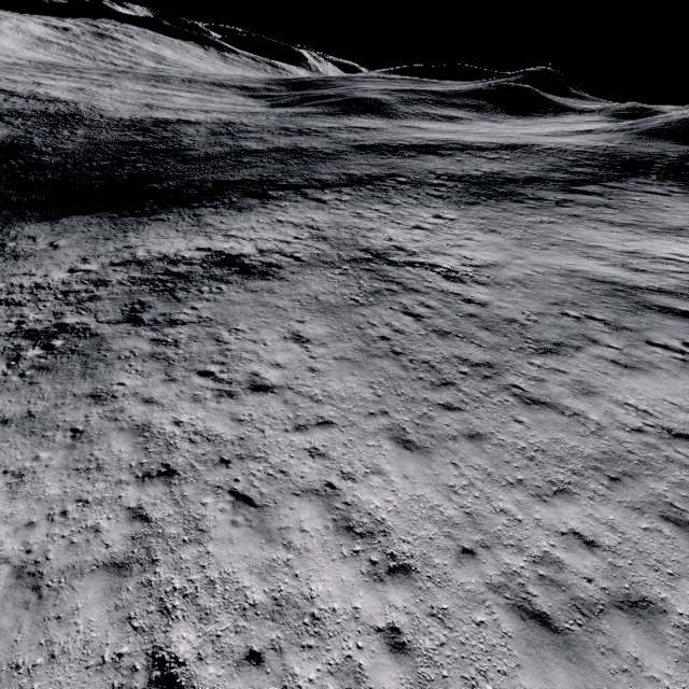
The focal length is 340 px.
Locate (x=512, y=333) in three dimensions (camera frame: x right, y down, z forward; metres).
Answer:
(6.48, -0.43, 13.25)

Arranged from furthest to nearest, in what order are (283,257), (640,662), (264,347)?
(283,257), (264,347), (640,662)

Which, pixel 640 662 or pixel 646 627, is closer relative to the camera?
pixel 640 662

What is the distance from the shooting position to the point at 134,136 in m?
54.1

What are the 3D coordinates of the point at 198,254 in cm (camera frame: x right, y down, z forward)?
(-967, -596, 2283)

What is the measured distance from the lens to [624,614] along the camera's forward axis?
229 inches

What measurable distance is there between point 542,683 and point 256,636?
445 cm

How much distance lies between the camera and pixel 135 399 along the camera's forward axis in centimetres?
1106

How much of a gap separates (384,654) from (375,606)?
650 millimetres

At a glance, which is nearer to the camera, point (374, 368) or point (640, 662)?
point (640, 662)

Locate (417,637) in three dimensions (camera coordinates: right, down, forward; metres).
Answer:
(1.19, 4.80, 5.64)

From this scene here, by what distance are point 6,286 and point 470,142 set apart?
5287 cm

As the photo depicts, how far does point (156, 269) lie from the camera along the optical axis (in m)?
21.2

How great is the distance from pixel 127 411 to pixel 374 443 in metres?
7.63

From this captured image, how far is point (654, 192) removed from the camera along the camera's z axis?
29906 millimetres

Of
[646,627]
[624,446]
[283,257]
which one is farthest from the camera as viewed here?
[283,257]

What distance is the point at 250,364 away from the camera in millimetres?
12336

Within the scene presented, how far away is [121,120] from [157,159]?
29384 mm

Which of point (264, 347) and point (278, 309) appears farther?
point (278, 309)

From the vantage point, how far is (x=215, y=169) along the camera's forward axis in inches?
1629

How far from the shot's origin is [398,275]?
18.1m

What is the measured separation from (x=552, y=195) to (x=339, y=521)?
33122mm

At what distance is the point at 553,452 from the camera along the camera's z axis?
8625mm
